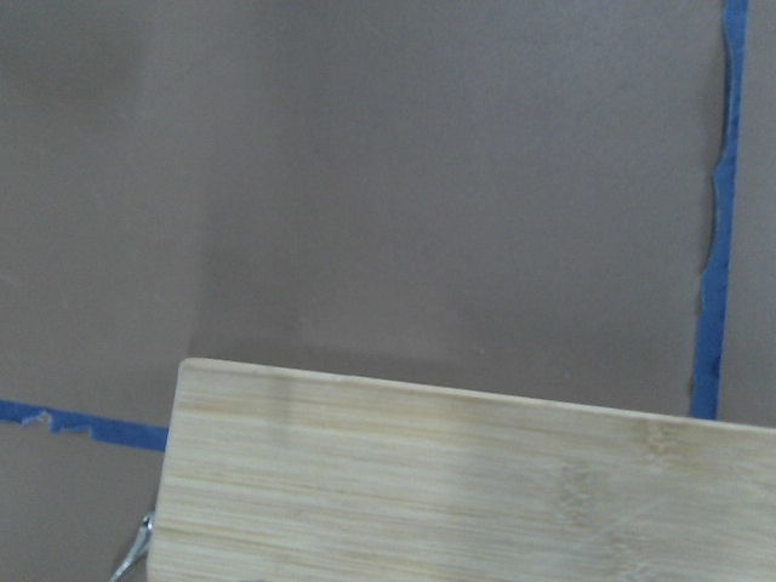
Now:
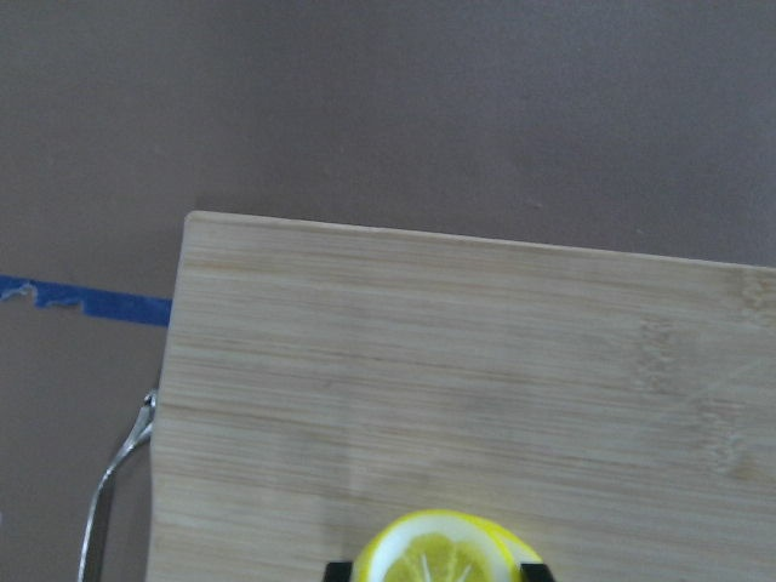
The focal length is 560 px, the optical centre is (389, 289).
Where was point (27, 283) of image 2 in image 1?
[44, 411]
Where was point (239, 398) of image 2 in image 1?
[223, 524]
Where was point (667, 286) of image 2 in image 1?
[585, 433]
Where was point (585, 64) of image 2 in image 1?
[520, 230]
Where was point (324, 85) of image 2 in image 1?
[299, 243]
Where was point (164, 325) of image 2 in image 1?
[161, 452]
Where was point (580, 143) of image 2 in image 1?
[516, 298]
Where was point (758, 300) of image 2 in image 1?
[661, 446]
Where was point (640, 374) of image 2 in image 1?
[562, 508]
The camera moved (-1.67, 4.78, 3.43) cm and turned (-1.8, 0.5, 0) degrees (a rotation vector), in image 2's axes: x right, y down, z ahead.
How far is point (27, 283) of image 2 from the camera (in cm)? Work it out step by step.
Same point in image 1: (44, 411)
Lens distortion: small
Without the rotation = (44, 411) rotated by (1.8, -0.5, 0) degrees = (39, 393)
Shift in y = 393 - 283 = 110 px
Pixels from centre = 393 - 289 = 104 px
Depth = (focal length · move down - pixels from centre · move ahead) / shift = (560 · 4.78 - 104 · 3.43) / 110 = (2676.8 - 356.72) / 110 = 2320.08 / 110 = 21.1 cm
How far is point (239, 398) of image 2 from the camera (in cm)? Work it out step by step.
Same point in image 1: (223, 524)
Lens distortion: small
Without the rotation = (223, 524) rotated by (1.8, -0.5, 0) degrees = (220, 504)
Shift in y = 504 - 398 = 106 px
Pixels from centre = 504 - 289 = 215 px
Depth = (focal length · move down - pixels from centre · move ahead) / shift = (560 · 4.78 - 215 · 3.43) / 106 = (2676.8 - 737.45) / 106 = 1939.35 / 106 = 18.3 cm
